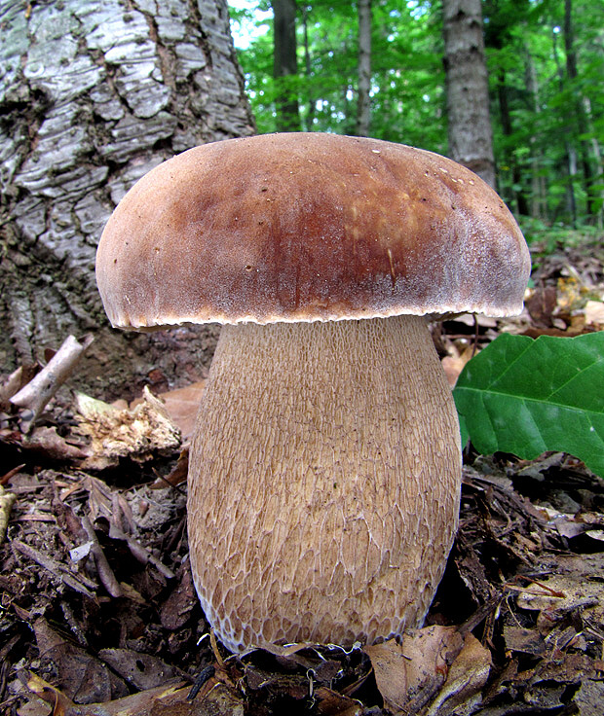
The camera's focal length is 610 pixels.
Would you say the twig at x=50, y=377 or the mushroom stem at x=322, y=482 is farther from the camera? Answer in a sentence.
The twig is deeper.
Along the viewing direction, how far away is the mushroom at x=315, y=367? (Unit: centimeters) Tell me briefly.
About 16.6 centimeters.
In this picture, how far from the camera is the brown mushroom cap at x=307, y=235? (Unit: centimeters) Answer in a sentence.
Its depth is about 13.6 centimeters.
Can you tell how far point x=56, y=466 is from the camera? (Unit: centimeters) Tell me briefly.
Somewhere near 22.0 centimeters.
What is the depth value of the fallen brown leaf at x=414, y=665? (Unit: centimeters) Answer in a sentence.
It's roughly 15.5 centimeters from the lens.
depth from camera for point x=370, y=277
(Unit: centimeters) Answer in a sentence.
I'd say 13.7 centimeters.
